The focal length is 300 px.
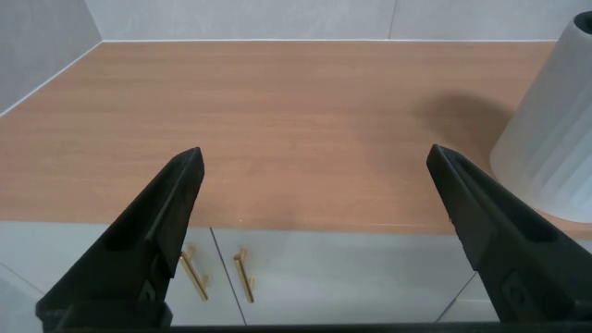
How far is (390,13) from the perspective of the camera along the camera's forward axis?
2.514 feet

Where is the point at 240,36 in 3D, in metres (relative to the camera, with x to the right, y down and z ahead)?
(-0.154, -0.367, 0.825)

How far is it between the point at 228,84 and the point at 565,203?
1.934 ft

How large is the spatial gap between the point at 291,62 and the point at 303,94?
162 millimetres

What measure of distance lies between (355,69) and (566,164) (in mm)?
450

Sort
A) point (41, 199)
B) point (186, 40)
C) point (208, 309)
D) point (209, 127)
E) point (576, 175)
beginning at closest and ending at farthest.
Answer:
1. point (576, 175)
2. point (41, 199)
3. point (209, 127)
4. point (208, 309)
5. point (186, 40)

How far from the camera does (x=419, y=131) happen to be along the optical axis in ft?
1.654

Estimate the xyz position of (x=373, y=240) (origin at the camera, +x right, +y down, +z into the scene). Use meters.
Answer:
(0.104, 0.094, 0.405)

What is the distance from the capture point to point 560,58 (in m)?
0.311

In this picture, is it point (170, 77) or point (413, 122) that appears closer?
point (413, 122)

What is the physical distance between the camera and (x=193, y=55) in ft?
2.472

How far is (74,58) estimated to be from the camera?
753 mm

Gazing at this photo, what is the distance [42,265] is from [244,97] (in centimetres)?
46.0

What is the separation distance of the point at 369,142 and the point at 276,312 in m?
0.413

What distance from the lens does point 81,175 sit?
0.439 meters

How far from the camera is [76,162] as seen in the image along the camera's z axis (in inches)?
18.20

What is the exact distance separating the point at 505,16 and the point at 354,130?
23.59 inches

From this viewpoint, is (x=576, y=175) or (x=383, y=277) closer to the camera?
(x=576, y=175)

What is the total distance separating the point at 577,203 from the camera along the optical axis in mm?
351

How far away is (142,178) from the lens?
0.430m

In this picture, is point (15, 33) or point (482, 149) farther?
point (15, 33)

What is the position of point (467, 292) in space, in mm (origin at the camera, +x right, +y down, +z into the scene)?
(306, 219, 530)

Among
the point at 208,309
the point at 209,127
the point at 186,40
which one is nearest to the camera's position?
the point at 209,127
